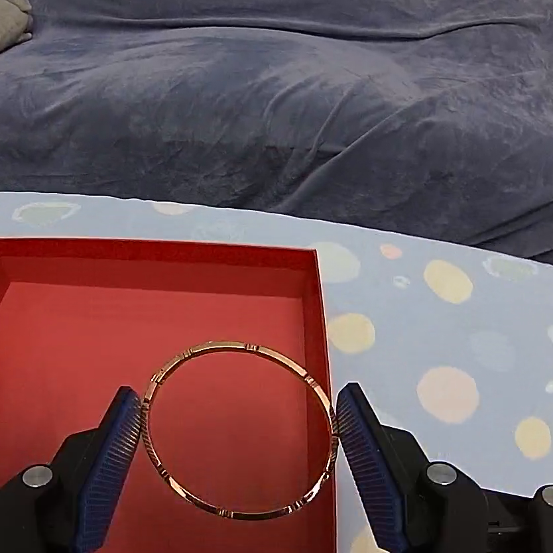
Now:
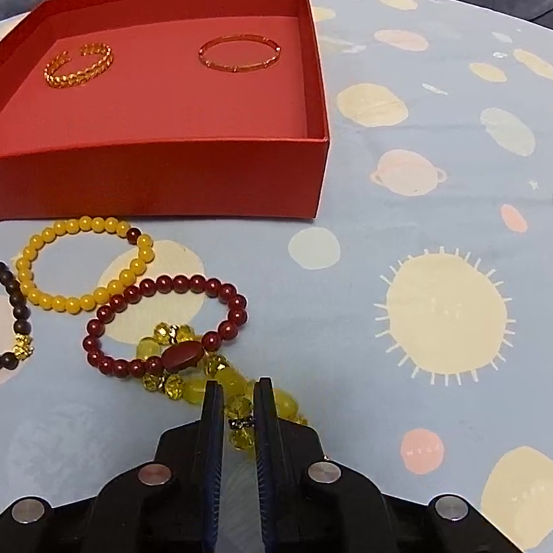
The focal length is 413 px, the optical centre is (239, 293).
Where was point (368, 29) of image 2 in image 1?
[413, 373]
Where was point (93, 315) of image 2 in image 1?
out of view
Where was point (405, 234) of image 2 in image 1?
out of view
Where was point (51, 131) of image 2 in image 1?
hidden
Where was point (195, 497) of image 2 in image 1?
on the gripper
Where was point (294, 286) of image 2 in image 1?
out of view
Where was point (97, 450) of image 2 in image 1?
out of view
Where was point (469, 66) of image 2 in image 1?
[516, 433]
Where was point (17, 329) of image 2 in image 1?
out of view
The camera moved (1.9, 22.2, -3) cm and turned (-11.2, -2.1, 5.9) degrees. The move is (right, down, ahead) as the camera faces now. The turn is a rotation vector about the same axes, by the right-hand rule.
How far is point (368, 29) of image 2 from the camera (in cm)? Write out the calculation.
Match in image 1: (413, 373)
Lens distortion: too large to triangulate
Estimated depth ~ 29.3 cm
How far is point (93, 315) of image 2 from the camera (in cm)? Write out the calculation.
Match in image 1: out of view, so can't triangulate
Estimated depth ~ 18.0 cm
